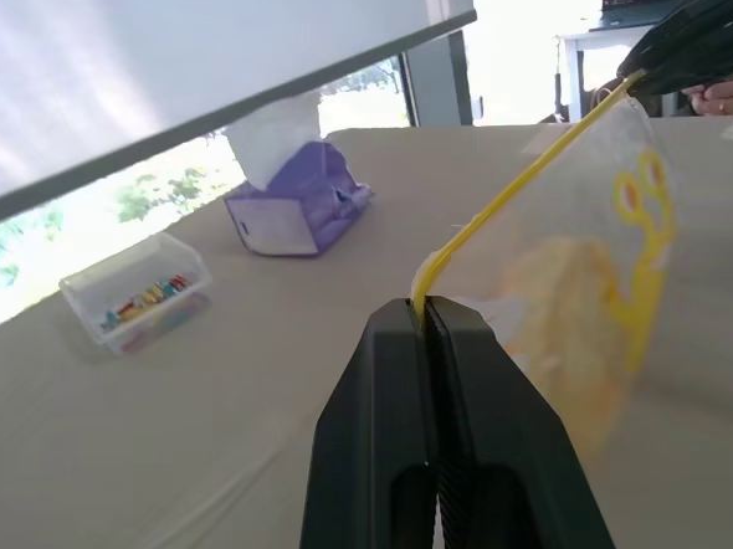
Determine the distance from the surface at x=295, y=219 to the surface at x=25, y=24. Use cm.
about 49.7 centimetres
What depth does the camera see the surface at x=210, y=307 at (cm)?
about 41.6 centimetres
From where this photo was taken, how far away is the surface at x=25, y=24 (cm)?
about 62.0 centimetres
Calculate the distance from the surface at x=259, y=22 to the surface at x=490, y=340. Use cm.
about 88.4 centimetres
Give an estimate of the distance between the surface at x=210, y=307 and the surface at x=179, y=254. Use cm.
about 6.6 centimetres
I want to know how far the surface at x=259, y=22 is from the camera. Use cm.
about 82.0 centimetres
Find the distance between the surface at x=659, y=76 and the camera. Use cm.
about 22.1 centimetres
